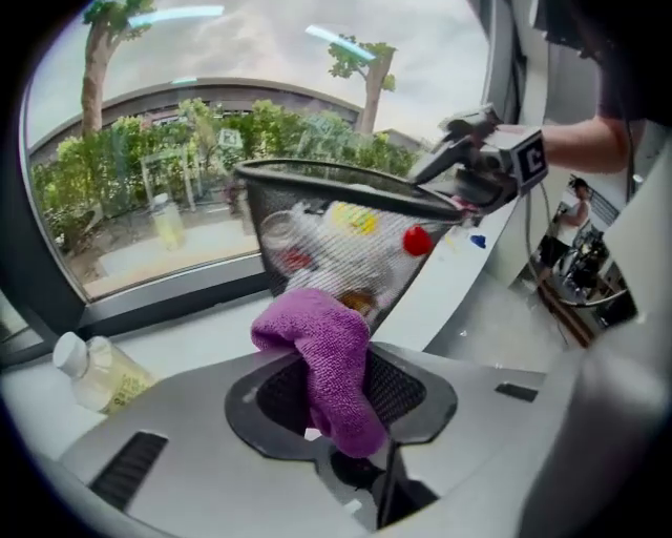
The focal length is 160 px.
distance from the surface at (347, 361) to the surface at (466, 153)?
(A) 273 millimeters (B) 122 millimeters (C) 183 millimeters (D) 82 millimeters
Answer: A
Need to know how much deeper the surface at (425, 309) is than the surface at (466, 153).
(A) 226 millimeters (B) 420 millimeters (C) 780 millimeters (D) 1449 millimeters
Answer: A
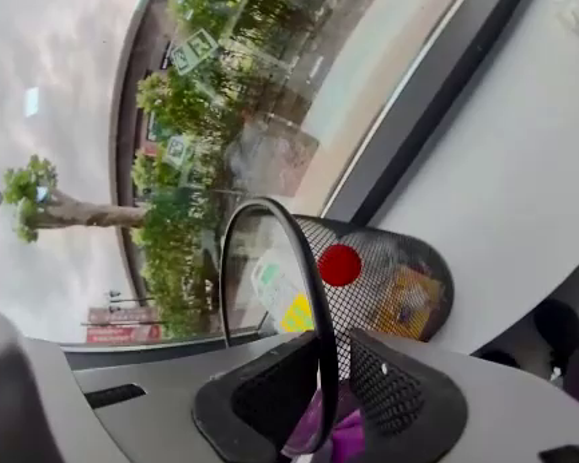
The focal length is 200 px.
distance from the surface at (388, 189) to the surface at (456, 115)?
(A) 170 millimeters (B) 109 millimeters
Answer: A
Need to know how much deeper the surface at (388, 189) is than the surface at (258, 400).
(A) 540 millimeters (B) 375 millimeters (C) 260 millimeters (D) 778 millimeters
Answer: C
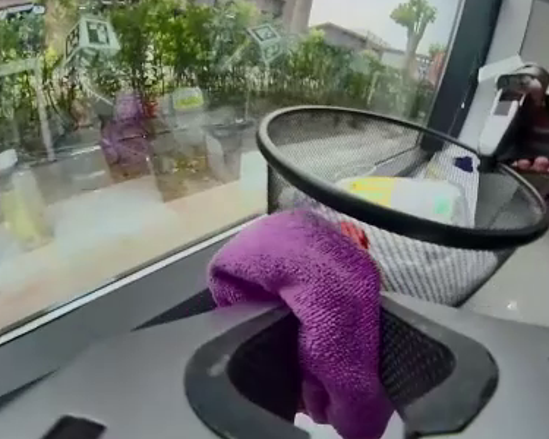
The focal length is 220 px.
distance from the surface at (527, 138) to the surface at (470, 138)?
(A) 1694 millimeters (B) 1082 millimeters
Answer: A
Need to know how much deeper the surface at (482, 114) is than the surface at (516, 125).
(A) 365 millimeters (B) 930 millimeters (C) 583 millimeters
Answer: B
